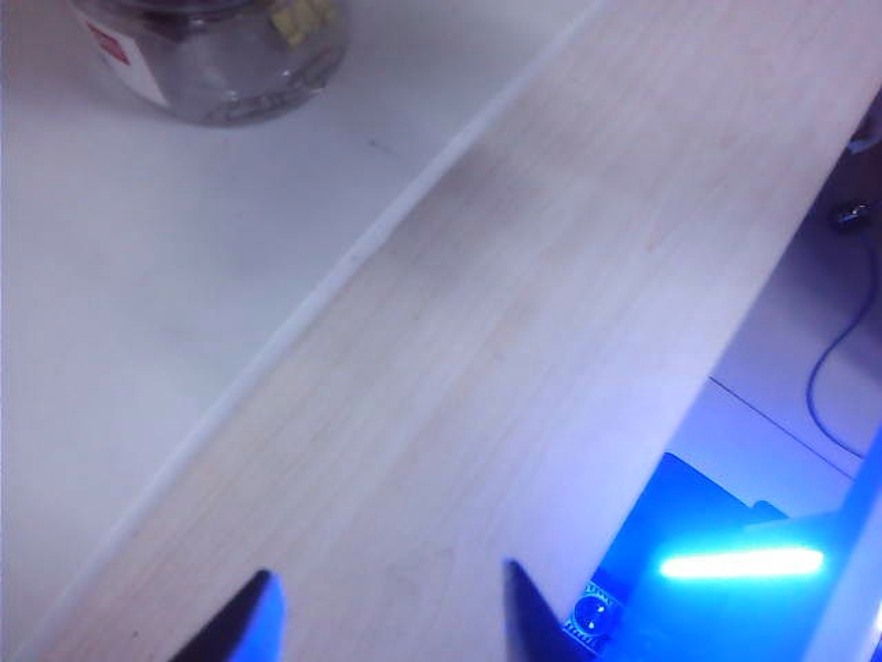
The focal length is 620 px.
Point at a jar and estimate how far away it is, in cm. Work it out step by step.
Pixel: (212, 61)
Edge pixels: (105, 62), (339, 62)
Size in the image = 339 - 105 = 234 px
Actual size ≈ 8.6 cm
Depth = focal length · actual size / size in the image = 620 · 8.6 / 234 = 22.8 cm
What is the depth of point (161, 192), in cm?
23.1
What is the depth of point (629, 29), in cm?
34.8
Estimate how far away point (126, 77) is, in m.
0.237
